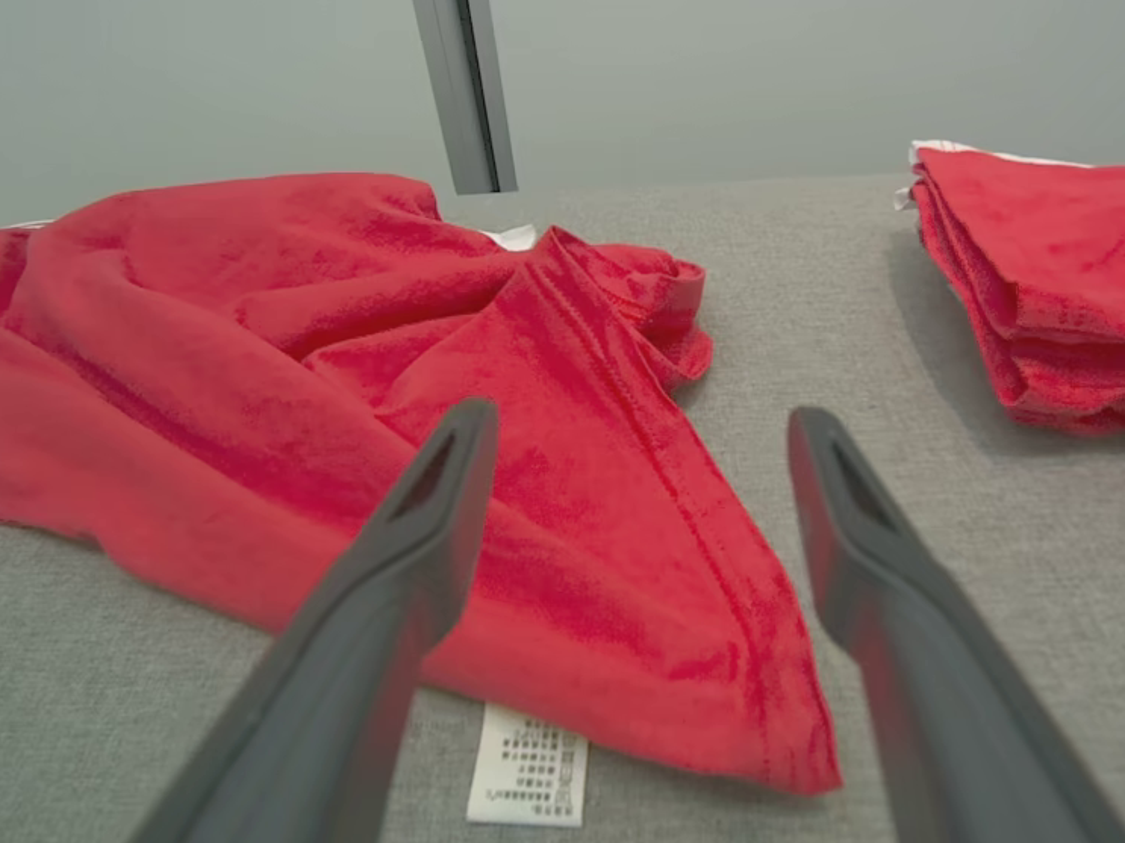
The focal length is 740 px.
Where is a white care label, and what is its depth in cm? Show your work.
Pixel: (527, 780)
Endpoints: (476, 762), (584, 772)
Apparent size = sqrt((584 - 476)^2 + (772 - 762)^2) = 108 px
Physical size: about 2.5 cm
Distance from the camera = focal length * physical size / apparent size = 740 * 2.5 / 108 = 17.1 cm
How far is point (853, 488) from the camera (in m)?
0.09
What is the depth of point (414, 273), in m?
0.27
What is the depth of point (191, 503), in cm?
19.9
